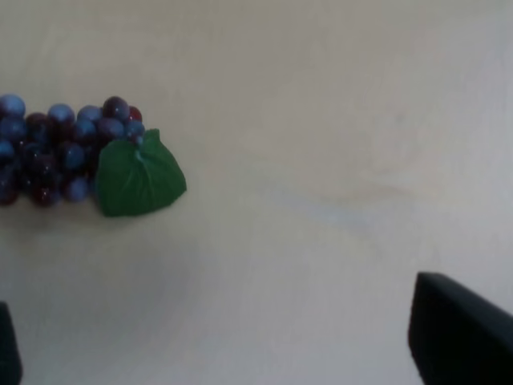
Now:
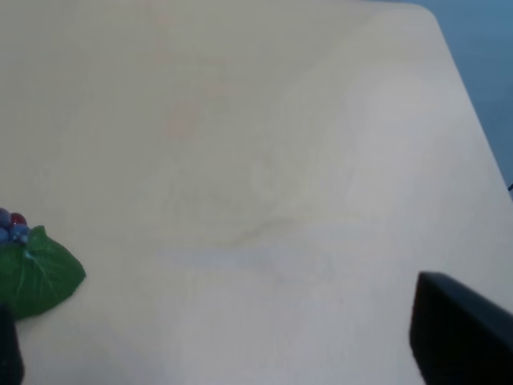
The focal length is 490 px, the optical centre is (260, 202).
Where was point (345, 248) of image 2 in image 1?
[459, 241]
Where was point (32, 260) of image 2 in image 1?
[141, 162]
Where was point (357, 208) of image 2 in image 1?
[484, 201]
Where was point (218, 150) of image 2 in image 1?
[349, 92]
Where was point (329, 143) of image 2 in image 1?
[475, 117]
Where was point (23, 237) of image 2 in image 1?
[139, 137]
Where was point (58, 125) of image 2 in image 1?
[191, 20]
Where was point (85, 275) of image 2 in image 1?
[185, 189]
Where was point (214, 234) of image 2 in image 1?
[321, 184]
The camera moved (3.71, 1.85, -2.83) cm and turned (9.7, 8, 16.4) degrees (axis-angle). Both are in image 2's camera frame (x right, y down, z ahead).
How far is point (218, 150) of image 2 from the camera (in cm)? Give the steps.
Match in image 1: (349, 92)
Lens distortion: small
Corrected for the turn = (349, 92) rotated by (-9.7, -8, -16.4) degrees = (257, 166)
Disparity in x = 257 - 218 = 39 px
Pixels from centre = 257 - 260 = -3 px
Depth = (focal length * move right - pixels from centre * move ahead) / disparity = (490 * 3.71 - (-3) * (-2.83)) / 39 = (1817.9 - 8.49) / 39 = 1809.41 / 39 = 46.4 cm
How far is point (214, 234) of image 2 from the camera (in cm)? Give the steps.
Match in image 1: (321, 184)
Lens distortion: small
Corrected for the turn = (321, 184) rotated by (-9.7, -8, -16.4) degrees = (257, 259)
Disparity in x = 257 - 214 = 43 px
Pixels from centre = 257 - 260 = -3 px
Depth = (focal length * move right - pixels from centre * move ahead) / disparity = (490 * 3.71 - (-3) * (-2.83)) / 43 = (1817.9 - 8.49) / 43 = 1809.41 / 43 = 42.1 cm
